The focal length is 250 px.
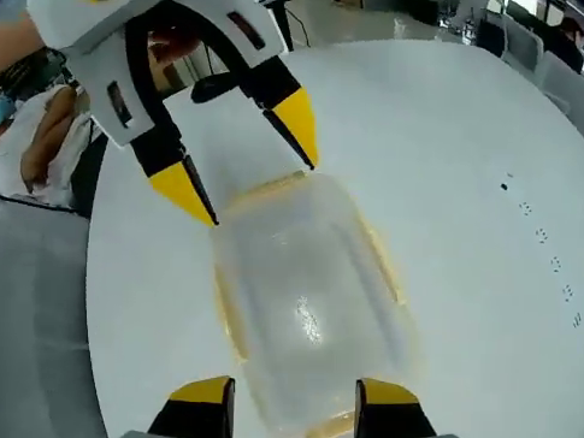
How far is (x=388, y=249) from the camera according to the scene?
235 millimetres

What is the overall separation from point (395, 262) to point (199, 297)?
19.8 cm

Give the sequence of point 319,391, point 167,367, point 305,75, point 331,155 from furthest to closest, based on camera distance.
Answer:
point 305,75, point 331,155, point 167,367, point 319,391

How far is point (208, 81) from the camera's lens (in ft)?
1.39

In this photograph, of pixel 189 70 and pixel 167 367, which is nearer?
pixel 167 367

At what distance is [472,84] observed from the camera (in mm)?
395

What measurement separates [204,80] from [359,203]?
38.8 centimetres

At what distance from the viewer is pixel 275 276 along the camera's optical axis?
23.7 centimetres

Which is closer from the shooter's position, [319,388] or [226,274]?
[319,388]

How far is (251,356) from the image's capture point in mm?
200

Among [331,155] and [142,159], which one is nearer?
[142,159]

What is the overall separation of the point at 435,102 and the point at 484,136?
0.333 feet

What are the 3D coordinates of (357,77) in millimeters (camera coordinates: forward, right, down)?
(409, 118, -267)

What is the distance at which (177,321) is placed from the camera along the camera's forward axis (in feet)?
0.74

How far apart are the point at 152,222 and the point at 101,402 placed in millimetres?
247

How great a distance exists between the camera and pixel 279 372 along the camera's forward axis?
19.0 centimetres

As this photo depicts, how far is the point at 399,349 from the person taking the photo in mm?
186

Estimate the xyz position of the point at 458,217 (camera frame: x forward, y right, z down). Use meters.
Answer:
(0.243, 0.187, -0.009)

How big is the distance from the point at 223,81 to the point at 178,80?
1.60 meters

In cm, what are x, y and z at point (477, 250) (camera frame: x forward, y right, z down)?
(22.0, 20.1, 2.6)

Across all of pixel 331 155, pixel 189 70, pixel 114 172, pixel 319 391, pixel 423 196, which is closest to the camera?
pixel 319 391

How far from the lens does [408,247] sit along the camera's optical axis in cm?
23.4

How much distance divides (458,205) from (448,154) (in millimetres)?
85
